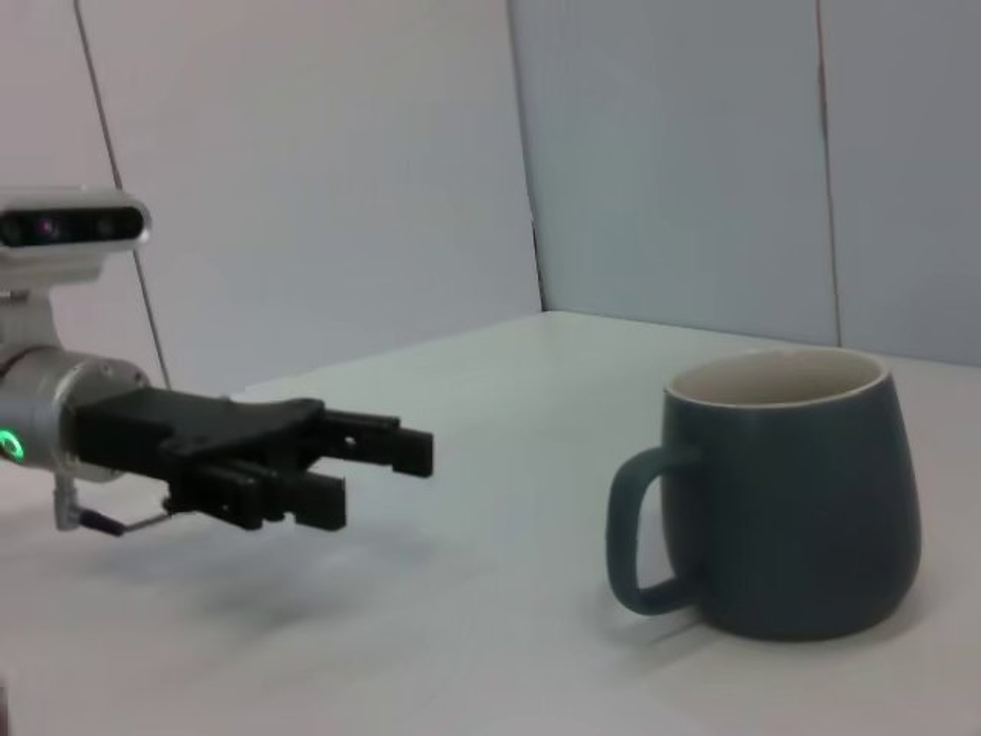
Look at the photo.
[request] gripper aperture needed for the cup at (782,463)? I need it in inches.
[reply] 4 inches
